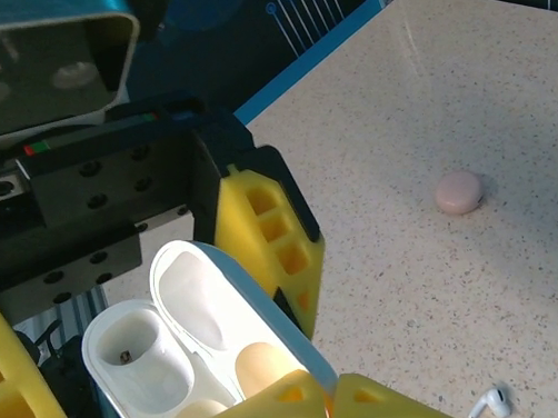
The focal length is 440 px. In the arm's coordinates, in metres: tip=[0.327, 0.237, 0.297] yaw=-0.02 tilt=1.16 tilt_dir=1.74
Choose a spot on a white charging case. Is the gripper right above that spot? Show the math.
White charging case: at (173, 359)
Where the gripper would land: (331, 397)
Error right in the image ≈ -0.054 m
Error up in the image ≈ 0.020 m
Image right, in the arm's axes = (cos(yaw), sin(yaw)) = (cos(-0.02), sin(-0.02)) = (1.000, -0.020)
Image up, in the arm's axes = (-sin(yaw), cos(yaw)) = (0.020, 1.000)
Move = error right × image right + error up × image up = -0.054 × (1.000, -0.020) + 0.020 × (0.020, 1.000) = (-0.054, 0.021) m
Goal = tip + move = (0.327, 0.237) + (-0.054, 0.021) = (0.273, 0.258) m
Distance to move = √((-0.054)² + 0.021²) = 0.058 m
Lined up (within 0.02 m)? 0.058 ≥ 0.02, so no
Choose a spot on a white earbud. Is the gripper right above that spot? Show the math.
White earbud: at (492, 398)
Where the gripper would land: (331, 397)
Error right in the image ≈ 0.020 m
Error up in the image ≈ 0.073 m
Image right, in the arm's axes = (cos(yaw), sin(yaw)) = (cos(-0.02), sin(-0.02)) = (1.000, -0.020)
Image up, in the arm's axes = (-sin(yaw), cos(yaw)) = (0.020, 1.000)
Move = error right × image right + error up × image up = 0.020 × (1.000, -0.020) + 0.073 × (0.020, 1.000) = (0.021, 0.073) m
Goal = tip + move = (0.327, 0.237) + (0.021, 0.073) = (0.348, 0.310) m
Distance to move = √(0.021² + 0.073²) = 0.076 m
Lined up (within 0.02 m)? 0.076 ≥ 0.02, so no
